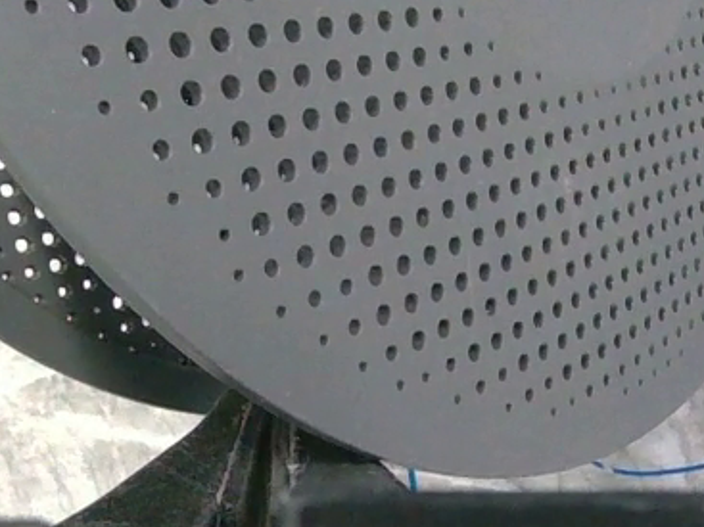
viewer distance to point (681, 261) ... 152 millimetres
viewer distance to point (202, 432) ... 106 millimetres
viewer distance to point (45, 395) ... 311 millimetres
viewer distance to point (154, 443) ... 304 millimetres
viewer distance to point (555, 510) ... 34 millimetres
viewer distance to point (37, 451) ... 312 millimetres
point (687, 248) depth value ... 153 millimetres
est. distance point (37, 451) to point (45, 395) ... 22 millimetres
